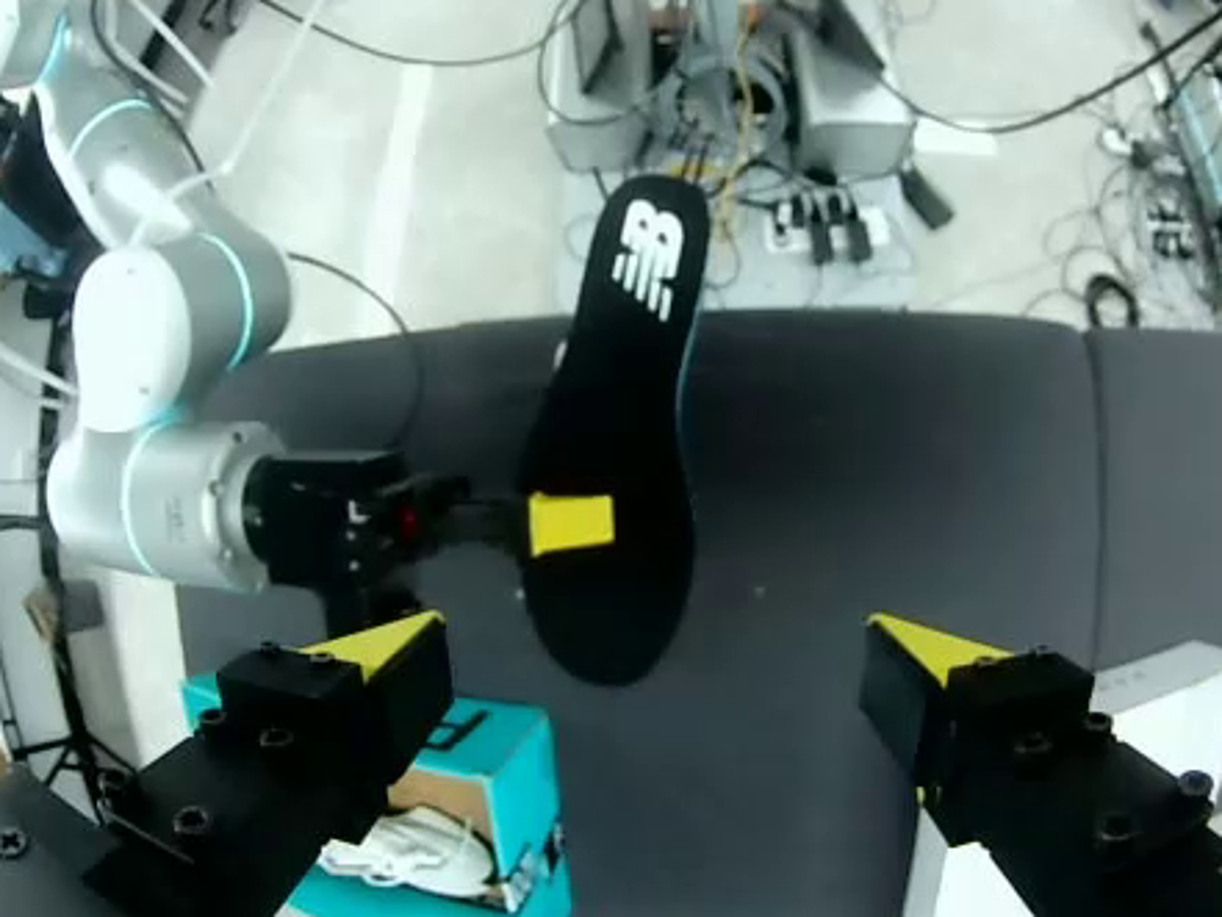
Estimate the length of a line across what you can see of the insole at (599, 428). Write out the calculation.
True size ≈ 6.8 cm
Edge pixels: (536, 425), (677, 432)
Apparent size = √((677 − 536)² + (432 − 425)²) = 141 px
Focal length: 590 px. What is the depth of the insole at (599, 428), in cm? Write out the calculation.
Distance from the camera = focal length × true size ÷ apparent size = 590 × 6.8 ÷ 141 = 28.5 cm
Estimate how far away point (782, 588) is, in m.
0.518
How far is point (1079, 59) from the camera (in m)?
1.302
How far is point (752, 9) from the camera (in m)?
1.068
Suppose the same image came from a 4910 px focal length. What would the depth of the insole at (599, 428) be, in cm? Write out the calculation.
Distance from the camera = focal length × true size ÷ apparent size = 4910 × 6.8 ÷ 141 = 236.8 cm
